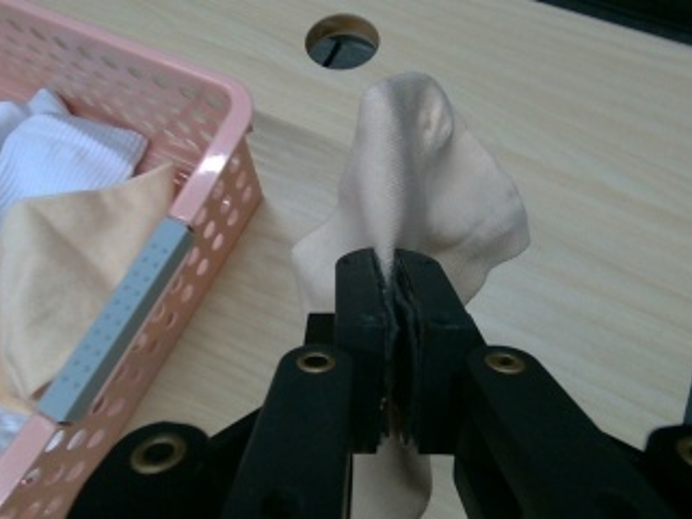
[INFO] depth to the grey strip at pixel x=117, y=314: 163 mm.
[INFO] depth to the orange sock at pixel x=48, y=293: 196 mm.
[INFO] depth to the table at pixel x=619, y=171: 270 mm.
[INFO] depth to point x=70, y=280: 204 mm.
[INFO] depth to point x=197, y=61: 311 mm.
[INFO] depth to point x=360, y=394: 79 mm.
